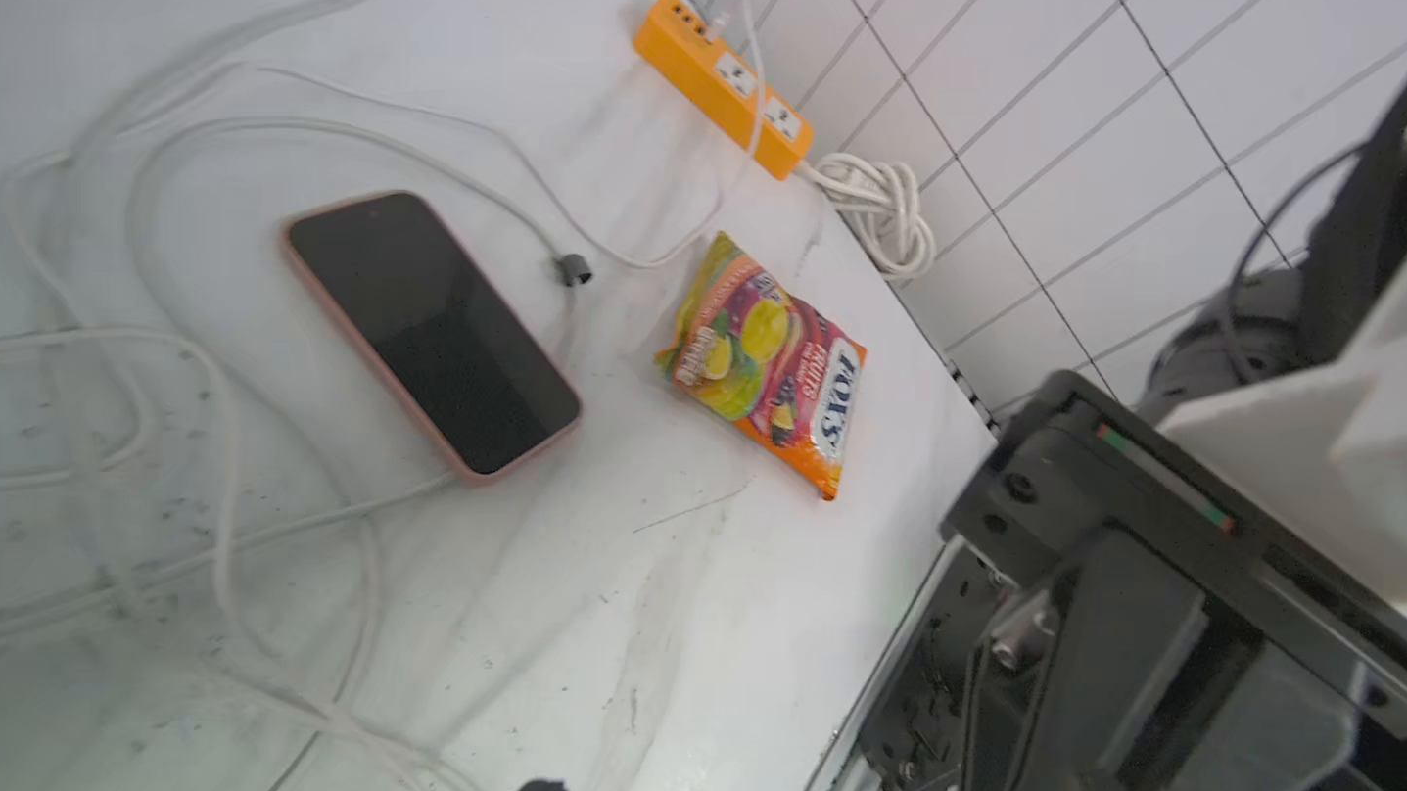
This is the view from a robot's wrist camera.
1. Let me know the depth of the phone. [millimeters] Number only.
327
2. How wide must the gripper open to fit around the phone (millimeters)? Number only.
70
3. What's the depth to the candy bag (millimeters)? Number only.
438
